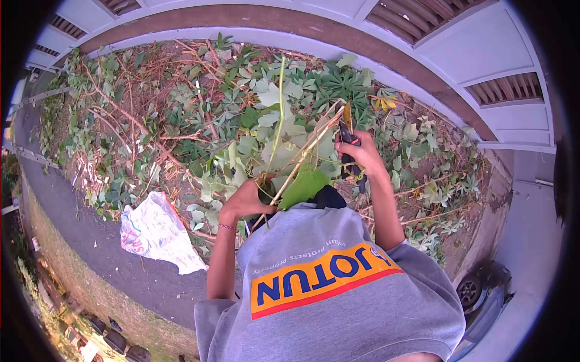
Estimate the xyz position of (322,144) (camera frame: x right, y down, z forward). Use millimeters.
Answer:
(75, -77, 368)

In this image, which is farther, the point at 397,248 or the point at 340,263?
the point at 397,248

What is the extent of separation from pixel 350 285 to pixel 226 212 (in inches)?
12.09

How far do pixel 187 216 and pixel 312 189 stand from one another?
4.250 feet

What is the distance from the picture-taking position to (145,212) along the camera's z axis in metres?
1.208

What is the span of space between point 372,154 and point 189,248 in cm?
147.1

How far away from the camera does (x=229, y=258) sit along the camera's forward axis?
0.384 metres

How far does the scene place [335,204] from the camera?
1.421ft

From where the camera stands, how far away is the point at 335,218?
324 mm

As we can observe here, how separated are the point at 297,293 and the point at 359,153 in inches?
10.05

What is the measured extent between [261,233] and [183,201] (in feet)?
4.048

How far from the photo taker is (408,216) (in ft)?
4.998

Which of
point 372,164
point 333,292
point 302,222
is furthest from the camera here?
point 302,222

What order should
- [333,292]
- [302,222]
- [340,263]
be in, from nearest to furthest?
[333,292] < [340,263] < [302,222]

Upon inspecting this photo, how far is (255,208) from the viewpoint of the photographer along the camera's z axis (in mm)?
409

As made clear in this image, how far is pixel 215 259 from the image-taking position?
0.373 metres

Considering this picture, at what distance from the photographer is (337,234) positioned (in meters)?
0.275

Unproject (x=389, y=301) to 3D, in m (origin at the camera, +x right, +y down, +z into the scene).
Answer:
(0.119, 0.136, 0.155)

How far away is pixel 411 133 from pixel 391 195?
4.682 feet

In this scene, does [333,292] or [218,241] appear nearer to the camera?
[333,292]

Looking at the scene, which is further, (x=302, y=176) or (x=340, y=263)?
(x=302, y=176)

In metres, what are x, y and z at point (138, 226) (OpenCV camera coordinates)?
(-1.286, 0.389, 1.222)

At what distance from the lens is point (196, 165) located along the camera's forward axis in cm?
121.0
